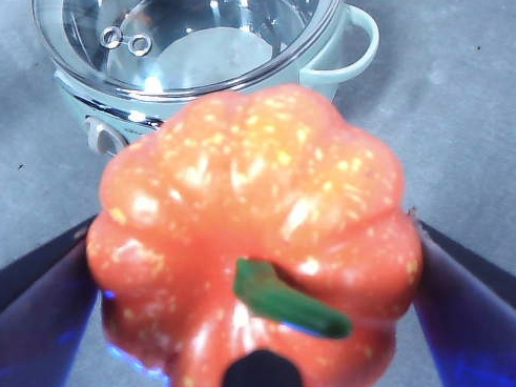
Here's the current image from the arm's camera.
required lateral move for the closed pot at pixel column 187, row 2:
Left
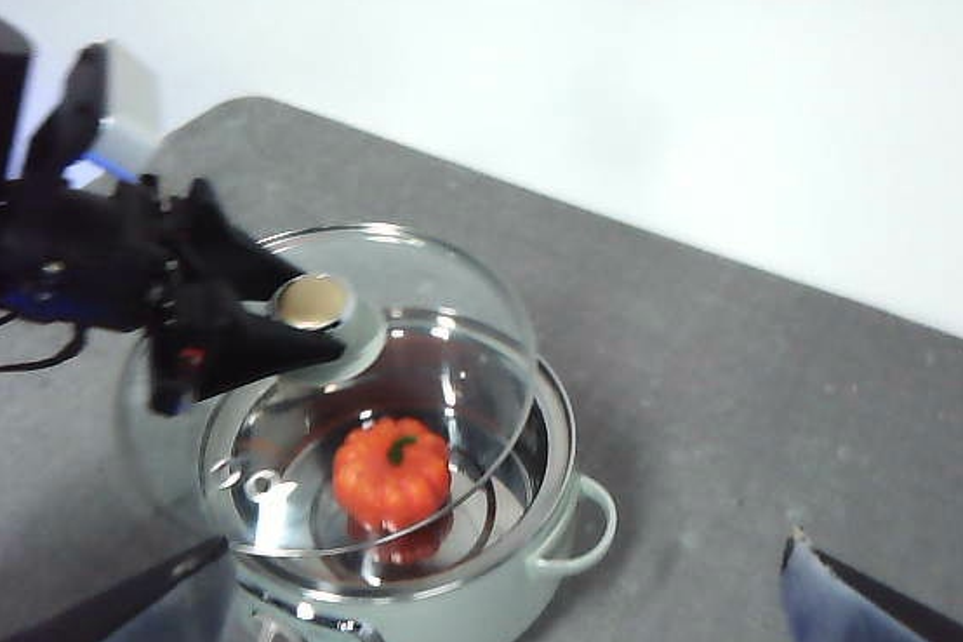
required lateral move for the pumpkin:
Left
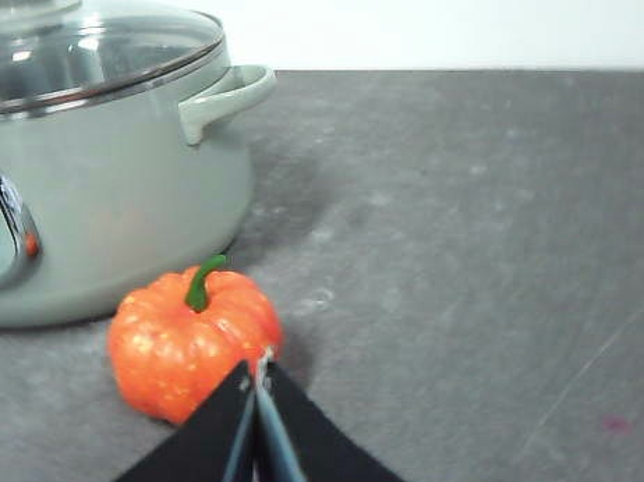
required lateral move for the pumpkin:
Left
